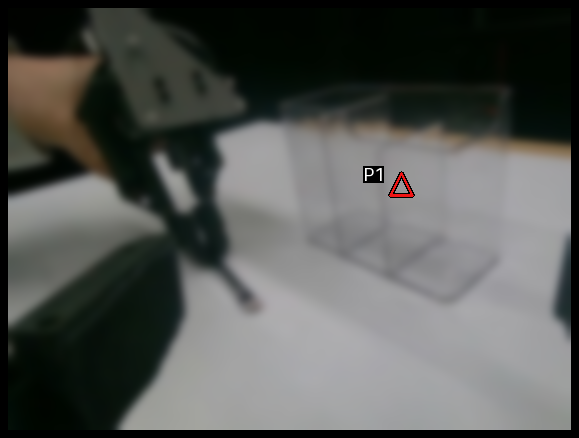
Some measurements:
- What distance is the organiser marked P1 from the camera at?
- 7.6 inches.
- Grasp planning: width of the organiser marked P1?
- 5.1 inches.
